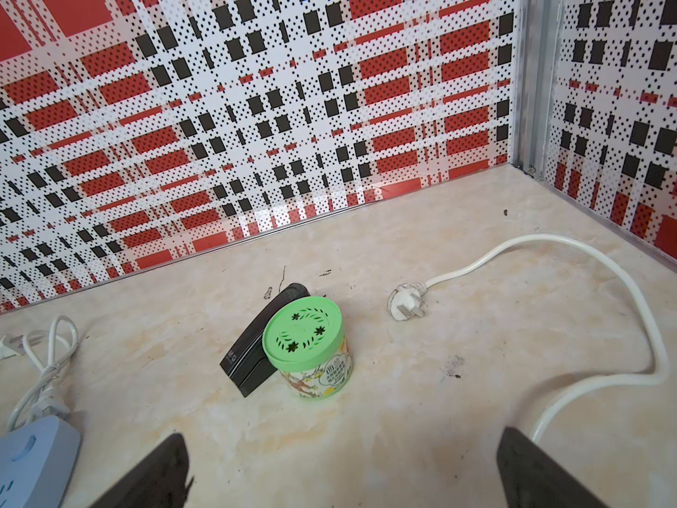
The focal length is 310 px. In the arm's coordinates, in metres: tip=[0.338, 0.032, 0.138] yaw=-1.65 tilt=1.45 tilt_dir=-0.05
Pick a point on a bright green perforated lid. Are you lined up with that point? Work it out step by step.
Bright green perforated lid: at (303, 333)
Going straight down, the gripper lands: below the image
Gap right in the image ≈ -0.047 m
Gap up in the image ≈ 0.134 m
Image right, in the arm's axes = (cos(yaw), sin(yaw)) = (cos(-1.65), sin(-1.65)) = (-0.079, -0.997)
Image up, in the arm's axes = (-sin(yaw), cos(yaw)) = (0.997, -0.079)
Move = gap right × image right + gap up × image up = -0.047 × (-0.079, -0.997) + 0.134 × (0.997, -0.079) = (0.137, 0.036) m
Goal = tip + move = (0.338, 0.032) + (0.137, 0.036) = (0.475, 0.068) m
Distance to move = √(0.137² + 0.036²) = 0.142 m
Lined up (within 0.02 m)? 0.142 ≥ 0.02, so no
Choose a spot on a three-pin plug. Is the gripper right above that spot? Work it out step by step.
Three-pin plug: at (406, 302)
Going straight down, the gripper lands: below the image
Gap right in the image ≈ 0.040 m
Gap up in the image ≈ 0.174 m
Image right, in the arm's axes = (cos(yaw), sin(yaw)) = (cos(-1.65), sin(-1.65)) = (-0.079, -0.997)
Image up, in the arm's axes = (-sin(yaw), cos(yaw)) = (0.997, -0.079)
Move = gap right × image right + gap up × image up = 0.040 × (-0.079, -0.997) + 0.174 × (0.997, -0.079) = (0.170, -0.054) m
Goal = tip + move = (0.338, 0.032) + (0.170, -0.054) = (0.508, -0.022) m
Distance to move = √(0.170² + (-0.054)²) = 0.178 m
Lined up (within 0.02 m)? 0.178 ≥ 0.02, so no
